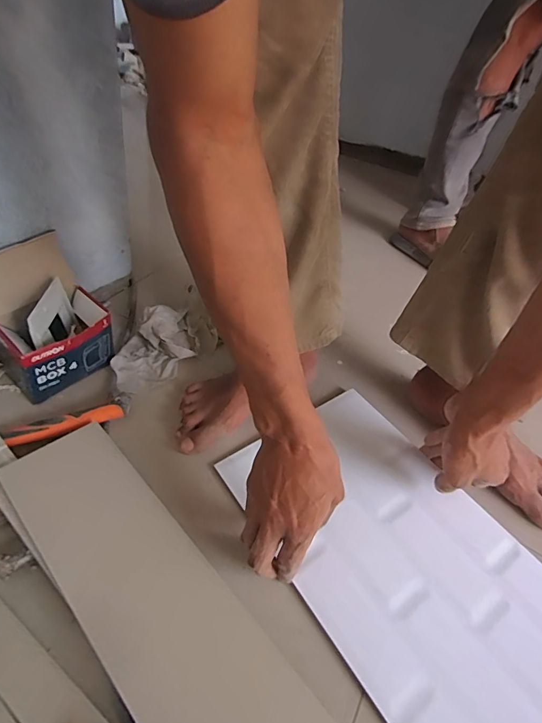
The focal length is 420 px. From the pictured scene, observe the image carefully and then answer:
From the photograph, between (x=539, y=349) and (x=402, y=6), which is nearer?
(x=539, y=349)

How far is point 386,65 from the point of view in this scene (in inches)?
49.90

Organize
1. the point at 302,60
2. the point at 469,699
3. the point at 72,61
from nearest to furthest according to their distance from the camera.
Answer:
the point at 302,60, the point at 469,699, the point at 72,61

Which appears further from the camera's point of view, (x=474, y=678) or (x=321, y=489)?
(x=474, y=678)

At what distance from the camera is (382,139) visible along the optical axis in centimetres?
139.5

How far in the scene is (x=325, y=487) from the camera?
402 millimetres

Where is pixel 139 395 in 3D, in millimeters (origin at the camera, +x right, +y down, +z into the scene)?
(-189, 46, 596)

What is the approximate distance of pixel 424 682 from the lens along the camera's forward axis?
16.78 inches

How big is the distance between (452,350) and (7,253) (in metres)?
0.59

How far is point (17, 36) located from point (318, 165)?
14.34 inches

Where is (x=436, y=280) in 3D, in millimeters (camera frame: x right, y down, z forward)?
(216, -109, 563)

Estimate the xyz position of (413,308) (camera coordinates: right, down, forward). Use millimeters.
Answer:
(197, -77, 600)

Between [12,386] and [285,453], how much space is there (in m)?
0.43

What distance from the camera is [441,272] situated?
0.56 meters

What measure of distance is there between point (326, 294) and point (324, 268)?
4.1 cm

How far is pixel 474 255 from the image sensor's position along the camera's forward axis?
0.51 m

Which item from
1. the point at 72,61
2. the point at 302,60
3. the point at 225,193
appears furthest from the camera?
the point at 72,61

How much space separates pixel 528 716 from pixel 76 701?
0.40m

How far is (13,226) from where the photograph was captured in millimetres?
511

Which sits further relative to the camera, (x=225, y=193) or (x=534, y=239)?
(x=534, y=239)

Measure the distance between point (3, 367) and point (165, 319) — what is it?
24.5cm

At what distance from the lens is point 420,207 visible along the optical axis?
3.225 feet

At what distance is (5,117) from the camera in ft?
1.45
